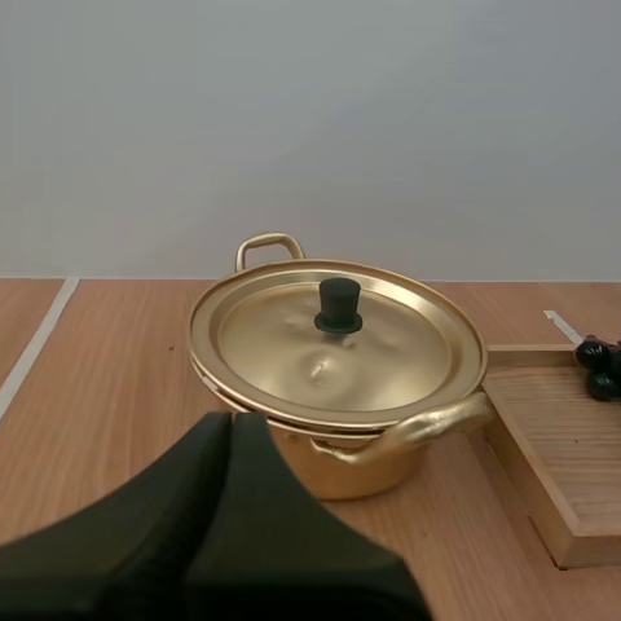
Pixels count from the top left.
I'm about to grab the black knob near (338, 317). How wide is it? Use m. 0.020 metres
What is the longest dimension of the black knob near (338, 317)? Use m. 0.031 metres
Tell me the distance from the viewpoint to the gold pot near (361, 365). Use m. 0.262 metres
